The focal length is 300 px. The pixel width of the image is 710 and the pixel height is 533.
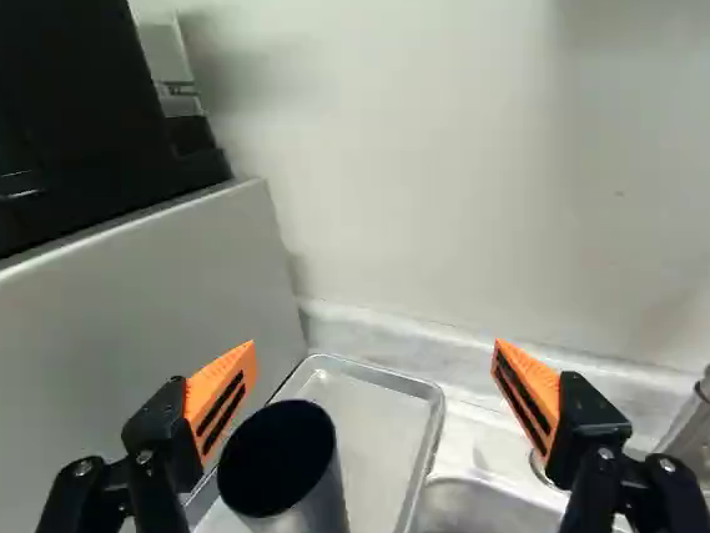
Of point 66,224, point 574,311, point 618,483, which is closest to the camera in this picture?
point 618,483

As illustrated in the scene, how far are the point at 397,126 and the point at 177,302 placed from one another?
0.296m

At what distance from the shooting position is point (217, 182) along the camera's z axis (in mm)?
351

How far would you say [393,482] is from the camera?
339mm

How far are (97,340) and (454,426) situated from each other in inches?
15.96

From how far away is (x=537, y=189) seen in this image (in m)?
0.312

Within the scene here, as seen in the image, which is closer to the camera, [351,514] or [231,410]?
[231,410]

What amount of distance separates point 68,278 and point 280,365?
283 mm

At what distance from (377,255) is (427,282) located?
3.26 inches

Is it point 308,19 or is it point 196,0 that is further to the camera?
point 196,0

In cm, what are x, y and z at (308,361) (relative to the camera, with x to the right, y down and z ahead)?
(-7.7, 16.0, 49.9)

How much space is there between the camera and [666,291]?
29.8 cm

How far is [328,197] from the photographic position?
43.1 cm

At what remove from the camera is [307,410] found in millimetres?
256

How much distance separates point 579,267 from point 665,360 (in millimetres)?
161

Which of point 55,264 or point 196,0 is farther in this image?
point 196,0

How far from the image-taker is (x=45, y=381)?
20.7 centimetres

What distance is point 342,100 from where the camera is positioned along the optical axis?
14.22 inches

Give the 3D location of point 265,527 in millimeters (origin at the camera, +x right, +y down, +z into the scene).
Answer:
(-61, 178, 197)

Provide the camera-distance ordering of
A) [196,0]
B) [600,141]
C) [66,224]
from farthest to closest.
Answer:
[196,0] > [600,141] > [66,224]

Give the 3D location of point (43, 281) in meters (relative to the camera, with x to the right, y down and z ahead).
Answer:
(-0.205, 0.010, 0.203)

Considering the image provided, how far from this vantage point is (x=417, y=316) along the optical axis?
460 mm

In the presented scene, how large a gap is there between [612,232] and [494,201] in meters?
0.123
